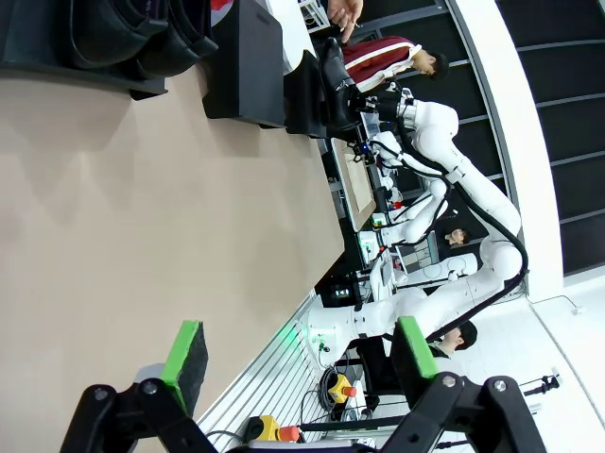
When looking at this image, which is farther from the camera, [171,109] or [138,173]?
[171,109]

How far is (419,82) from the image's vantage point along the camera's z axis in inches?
175.55

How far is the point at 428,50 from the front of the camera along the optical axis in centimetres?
429.5

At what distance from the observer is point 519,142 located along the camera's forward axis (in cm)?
399.8

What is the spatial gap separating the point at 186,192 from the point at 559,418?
325.0 cm

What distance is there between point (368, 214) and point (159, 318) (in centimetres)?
232.0

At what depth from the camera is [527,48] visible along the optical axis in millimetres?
3527

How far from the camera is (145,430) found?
0.088 m

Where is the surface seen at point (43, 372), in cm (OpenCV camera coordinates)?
(-21.6, 11.7, 21.0)

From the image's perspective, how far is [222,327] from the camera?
1.547 ft

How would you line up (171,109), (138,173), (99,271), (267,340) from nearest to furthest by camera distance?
(99,271) < (138,173) < (171,109) < (267,340)

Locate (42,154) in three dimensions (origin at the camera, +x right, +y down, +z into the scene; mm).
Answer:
(-244, -73, 250)

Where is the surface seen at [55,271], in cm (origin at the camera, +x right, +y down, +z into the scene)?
(-22.0, 3.5, 24.9)

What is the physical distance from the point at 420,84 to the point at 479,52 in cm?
102.8

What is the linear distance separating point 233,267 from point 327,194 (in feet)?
2.258

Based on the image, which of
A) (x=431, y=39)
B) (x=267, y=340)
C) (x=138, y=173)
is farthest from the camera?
(x=431, y=39)

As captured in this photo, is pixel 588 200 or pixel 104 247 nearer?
pixel 104 247

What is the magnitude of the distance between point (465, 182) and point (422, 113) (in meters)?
0.227

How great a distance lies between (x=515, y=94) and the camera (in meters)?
3.835

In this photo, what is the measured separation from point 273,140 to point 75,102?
560 millimetres

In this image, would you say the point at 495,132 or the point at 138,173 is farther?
the point at 495,132

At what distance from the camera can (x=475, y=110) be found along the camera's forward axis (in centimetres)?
427.3

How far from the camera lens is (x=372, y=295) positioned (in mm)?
2286
